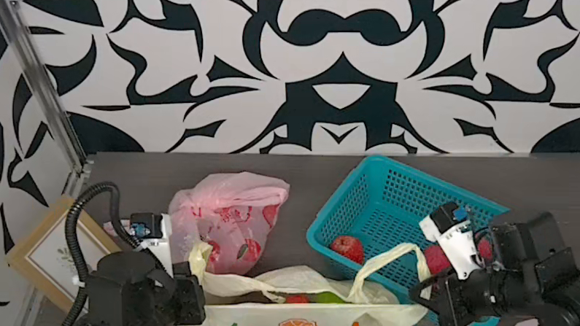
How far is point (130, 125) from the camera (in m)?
1.199
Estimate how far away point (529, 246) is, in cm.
57.5
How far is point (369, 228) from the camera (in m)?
1.106
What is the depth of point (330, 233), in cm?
102.7
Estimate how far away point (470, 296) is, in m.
0.652
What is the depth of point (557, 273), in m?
0.576
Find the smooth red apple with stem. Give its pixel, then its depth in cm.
(343, 245), 100.9 cm
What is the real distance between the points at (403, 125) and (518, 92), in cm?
24.5
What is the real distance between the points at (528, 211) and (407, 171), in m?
0.496
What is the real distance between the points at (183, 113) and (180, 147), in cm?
10.0
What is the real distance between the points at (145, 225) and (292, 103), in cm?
59.6
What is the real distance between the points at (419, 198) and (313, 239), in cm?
25.1
